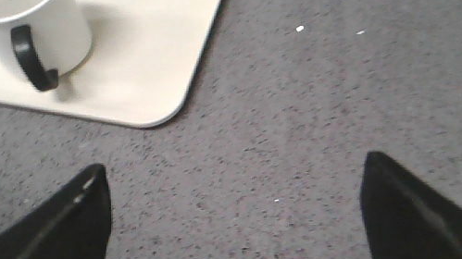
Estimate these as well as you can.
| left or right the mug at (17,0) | left |
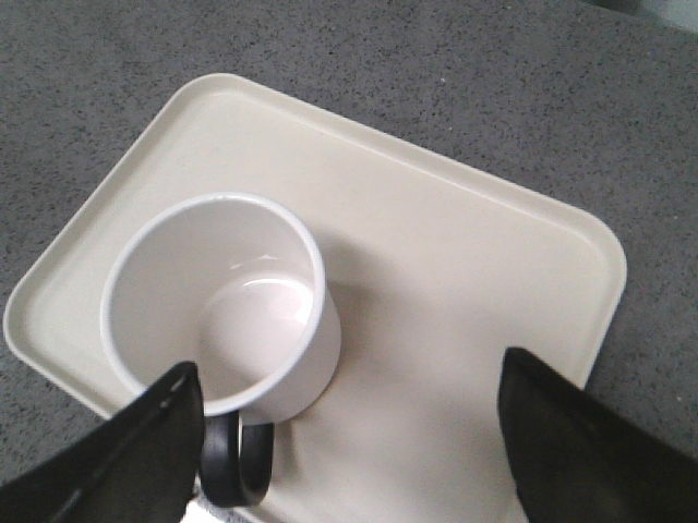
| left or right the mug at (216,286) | left |
